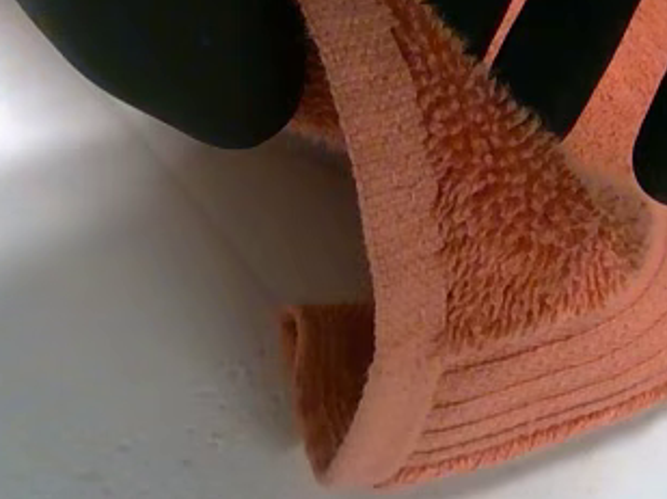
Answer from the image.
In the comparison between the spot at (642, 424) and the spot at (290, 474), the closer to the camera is the spot at (290, 474).
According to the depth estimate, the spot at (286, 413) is 16.1 centimetres from the camera.
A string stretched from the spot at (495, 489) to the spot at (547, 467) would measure 1.4 centimetres.
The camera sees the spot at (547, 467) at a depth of 17.5 centimetres.
